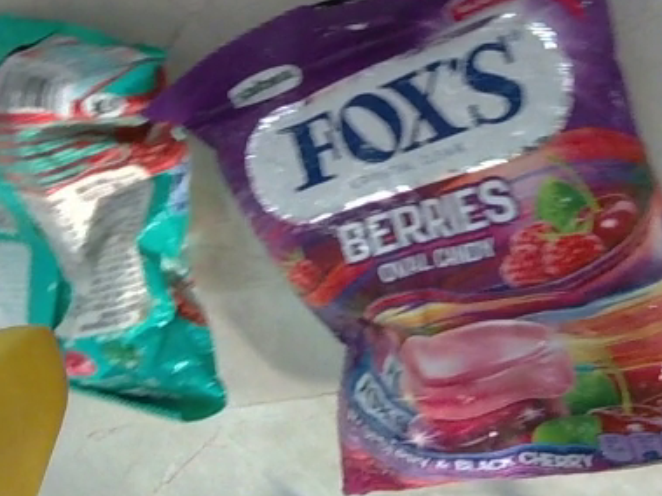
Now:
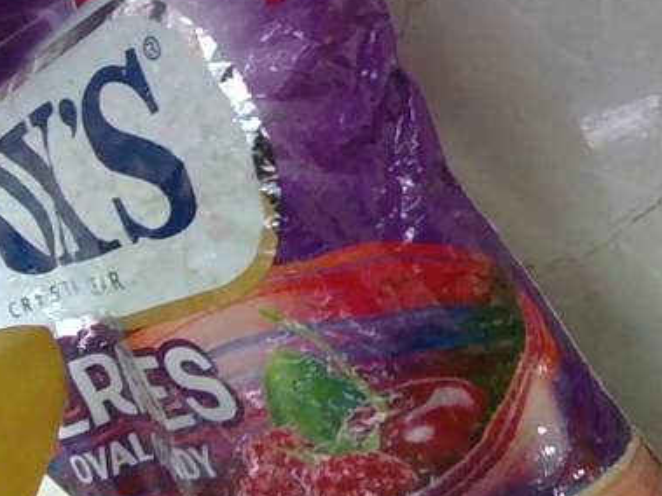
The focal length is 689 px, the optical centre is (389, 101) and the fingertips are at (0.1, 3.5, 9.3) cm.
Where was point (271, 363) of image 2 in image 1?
[543, 185]
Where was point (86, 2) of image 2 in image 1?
[465, 17]
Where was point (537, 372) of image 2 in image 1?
[658, 206]
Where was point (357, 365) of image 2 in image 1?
[586, 185]
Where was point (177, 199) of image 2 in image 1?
[514, 103]
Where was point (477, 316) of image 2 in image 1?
[639, 169]
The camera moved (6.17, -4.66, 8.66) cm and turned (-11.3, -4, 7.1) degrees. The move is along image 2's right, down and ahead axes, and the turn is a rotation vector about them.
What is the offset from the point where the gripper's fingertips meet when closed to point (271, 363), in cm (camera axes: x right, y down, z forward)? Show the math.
In image 1: (543, 185)
Lens distortion: small
Without the rotation = (543, 185) rotated by (11.3, 4, -7.1) degrees = (595, 26)
Disparity in y = 26 − 363 = -337 px
Pixels from centre = 26 − 101 = -75 px
Depth = (focal length × move down − pixels from centre × move ahead) / disparity = (689 × (-4.66) − (-75) × 8.66) / (-337) = (-3210.74 − (-649.5)) / (-337) = -2561.24 / (-337) = 7.6 cm
Right of the camera = (x − centre x) × depth / focal length = (271 − 389) × 7.6 / 689 = -1.3 cm
Down from the camera = (y − centre y) × depth / focal length = (363 − 101) × 7.6 / 689 = 2.9 cm
Offset = (right, down, depth) − fingertips = (-1.3, 2.9, 7.6) − (0.1, 3.5, 9.3) = (-1.4, -0.6, -1.7) cm
Is that point where the fingertips would close? maybe
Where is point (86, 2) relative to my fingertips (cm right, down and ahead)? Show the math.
In image 1: (465, 17)
Lens distortion: small
Without the rotation = (465, 17) rotated by (11.3, 4, -7.1) degrees = (499, -140)
Disparity in x = 499 − 86 = 413 px
Pixels from centre = 499 − 389 = 110 px
Depth = (focal length × move right − pixels from centre × move ahead) / disparity = (689 × 6.17 − 110 × 8.66) / 413 = (4251.13 − 952.6) / 413 = 3298.53 / 413 = 8.0 cm
Right of the camera = (x − centre x) × depth / focal length = (86 − 389) × 8.0 / 689 = -3.5 cm
Down from the camera = (y − centre y) × depth / focal length = (2 − 101) × 8.0 / 689 = -1.1 cm
Offset = (right, down, depth) − fingertips = (-3.5, -1.1, 8.0) − (0.1, 3.5, 9.3) = (-3.6, -4.6, -1.3) cm
Is that point where the fingertips would close? no
